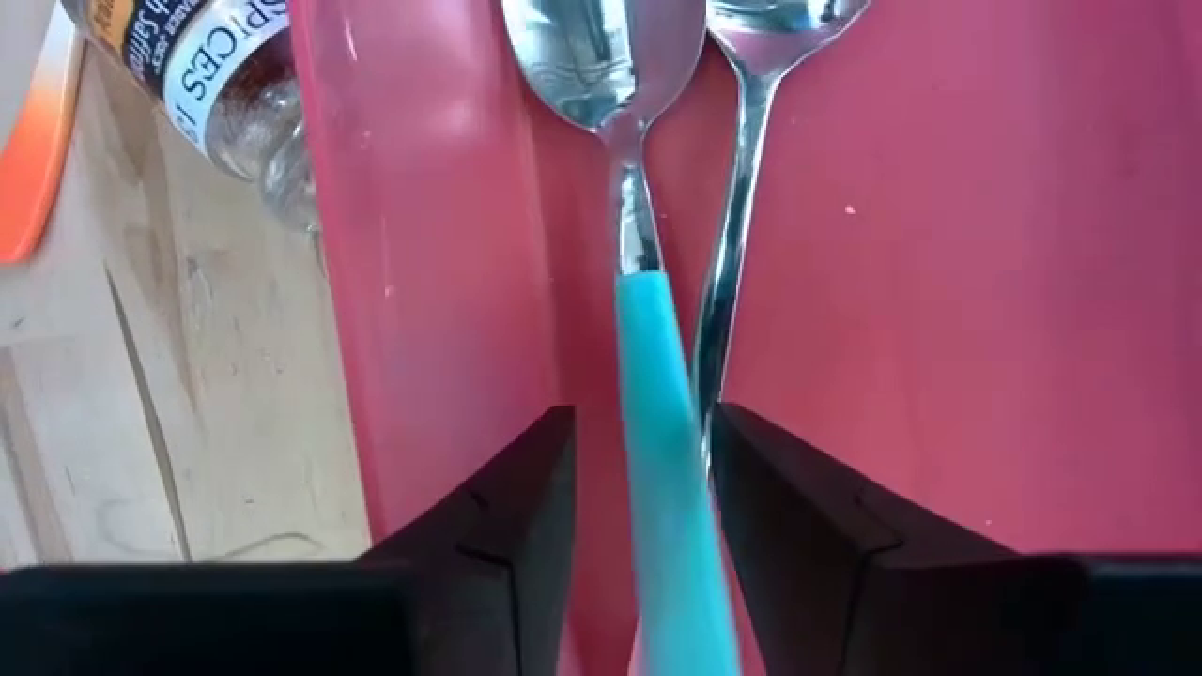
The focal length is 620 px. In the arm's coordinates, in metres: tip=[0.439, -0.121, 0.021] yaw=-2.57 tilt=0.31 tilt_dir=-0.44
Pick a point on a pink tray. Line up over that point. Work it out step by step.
Pink tray: at (902, 282)
Spot straight below the gripper: (659, 429)
Error right in the image: about 0.048 m
Error up in the image: about 0.028 m
Image right, in the arm's axes = (cos(yaw), sin(yaw)) = (cos(-2.57), sin(-2.57)) = (-0.841, -0.541)
Image up, in the arm's axes = (-sin(yaw), cos(yaw)) = (0.541, -0.841)
Move = error right * image right + error up * image up = 0.048 * (-0.841, -0.541) + 0.028 * (0.541, -0.841) = (-0.025, -0.050) m
Goal = tip + move = (0.439, -0.121) + (-0.025, -0.050) = (0.414, -0.171) m
Distance to move = sqrt((-0.025)^2 + (-0.050)^2) = 0.056 m
Lined up to begin with (within 0.02 m)? 0.056 >= 0.02, so no
